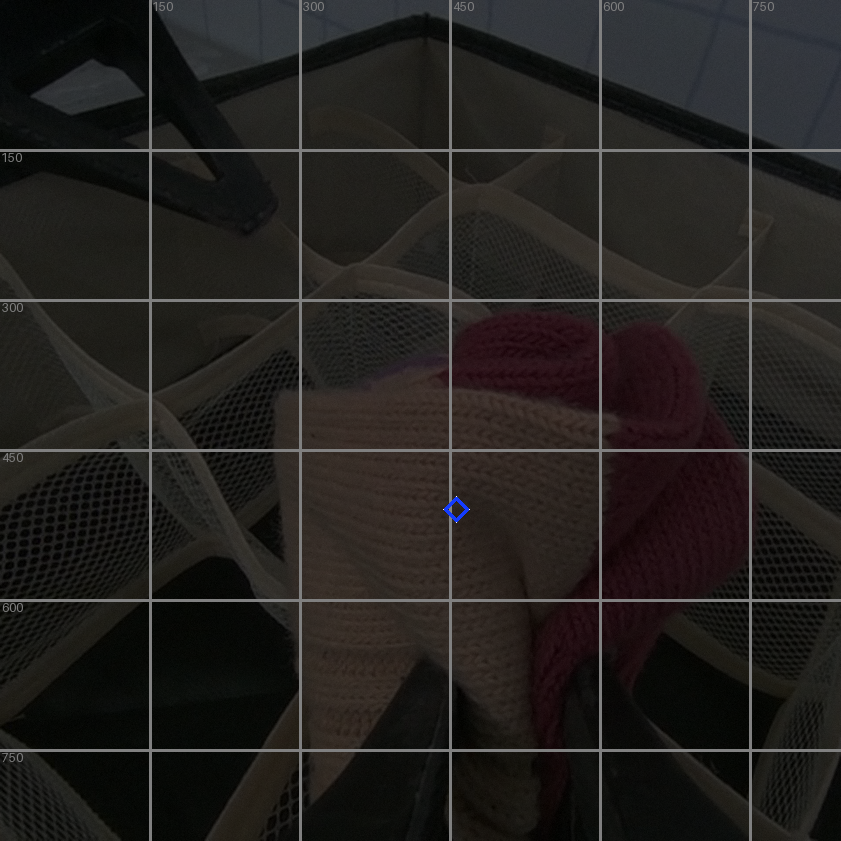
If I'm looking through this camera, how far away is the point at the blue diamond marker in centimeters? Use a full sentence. The range from the camera to the point at the blue diamond marker is 7.6 centimeters.
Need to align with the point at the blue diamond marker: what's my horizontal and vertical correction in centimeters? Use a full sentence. The gripper is lined up with the point at the blue diamond marker once it moves 0.6 centimeters to the left and 3.1 centimeters up.
